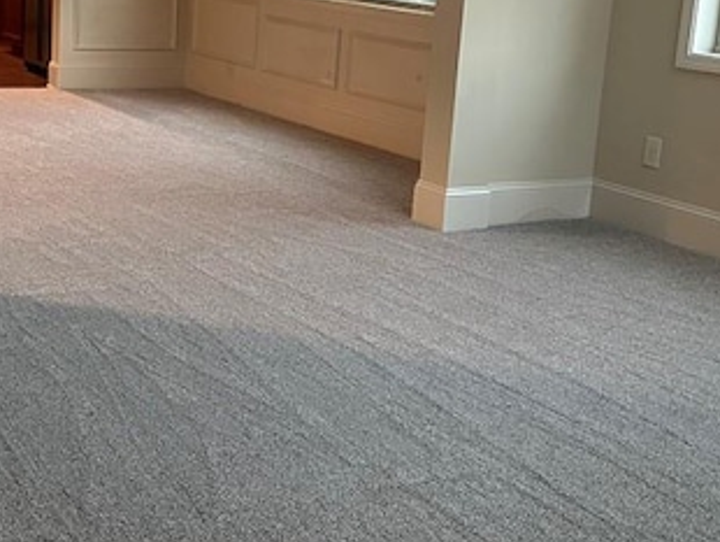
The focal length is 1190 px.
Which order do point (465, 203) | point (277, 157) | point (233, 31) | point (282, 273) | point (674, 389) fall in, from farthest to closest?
point (233, 31) > point (277, 157) > point (465, 203) > point (282, 273) > point (674, 389)

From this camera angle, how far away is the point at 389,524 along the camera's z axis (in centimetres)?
266

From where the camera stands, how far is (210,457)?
9.50 feet

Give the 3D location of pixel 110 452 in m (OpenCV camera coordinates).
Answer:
(-0.60, 0.43, 2.88)

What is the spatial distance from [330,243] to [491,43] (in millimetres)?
1110

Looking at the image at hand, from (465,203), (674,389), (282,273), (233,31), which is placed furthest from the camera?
(233,31)

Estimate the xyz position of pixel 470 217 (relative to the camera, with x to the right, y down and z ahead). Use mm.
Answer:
(480, -236, 5212)

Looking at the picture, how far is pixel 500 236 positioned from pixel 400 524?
2640 mm

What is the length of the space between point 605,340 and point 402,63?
3.25m

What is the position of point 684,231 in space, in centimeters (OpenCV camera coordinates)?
(139, -17, 517)

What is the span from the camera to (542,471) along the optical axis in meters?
2.97

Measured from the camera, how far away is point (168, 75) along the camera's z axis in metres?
8.75

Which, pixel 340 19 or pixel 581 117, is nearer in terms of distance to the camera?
pixel 581 117

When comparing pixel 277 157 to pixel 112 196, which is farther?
pixel 277 157

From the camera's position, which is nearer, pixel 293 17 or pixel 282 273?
pixel 282 273

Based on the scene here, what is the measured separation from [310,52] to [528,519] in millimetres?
5192

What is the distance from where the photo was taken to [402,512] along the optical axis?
8.89ft

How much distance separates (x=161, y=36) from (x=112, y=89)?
56cm

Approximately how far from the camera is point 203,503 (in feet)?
8.77

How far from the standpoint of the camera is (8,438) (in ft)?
9.57

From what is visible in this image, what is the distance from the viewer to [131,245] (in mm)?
4619

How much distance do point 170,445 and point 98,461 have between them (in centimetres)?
19

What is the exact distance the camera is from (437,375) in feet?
11.6
